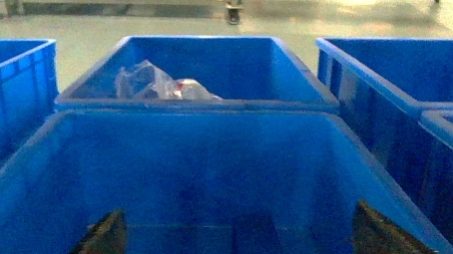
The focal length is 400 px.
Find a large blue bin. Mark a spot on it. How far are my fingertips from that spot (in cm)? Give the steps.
Where the fingertips would meet: at (236, 224), depth ≈ 10.0 cm
Large blue bin: at (270, 81), depth ≈ 86.4 cm
Forward = object depth - fingertip depth = 86.4 - 10.0 = 76.4 cm
Right of the fingertips ≈ 14.0 cm
Down from the fingertips ≈ -13.7 cm
Distance = √(forward² + right² + down²) = √(76.4² + 14.0² + (-13.7)²) = 78.9 cm
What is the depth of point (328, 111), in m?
0.470
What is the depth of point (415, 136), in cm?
47.9
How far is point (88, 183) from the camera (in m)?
0.493
